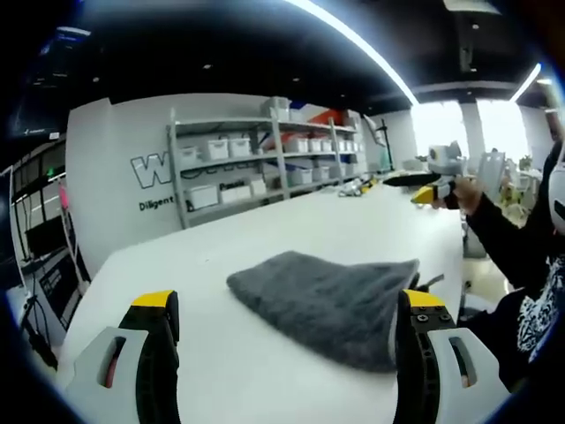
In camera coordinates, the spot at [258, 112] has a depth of 315 centimetres.
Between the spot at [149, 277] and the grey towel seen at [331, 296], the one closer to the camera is the grey towel seen at [331, 296].
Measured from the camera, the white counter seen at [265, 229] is 76 centimetres away.
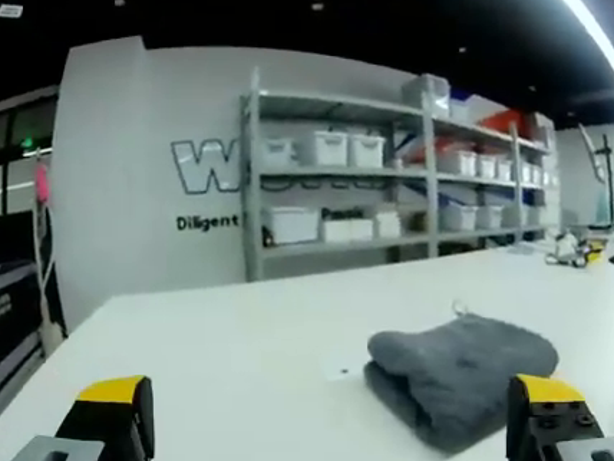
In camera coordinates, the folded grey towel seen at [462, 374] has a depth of 23 centimetres.
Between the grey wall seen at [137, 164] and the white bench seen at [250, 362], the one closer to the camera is the white bench.
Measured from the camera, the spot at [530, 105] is 355 centimetres away.
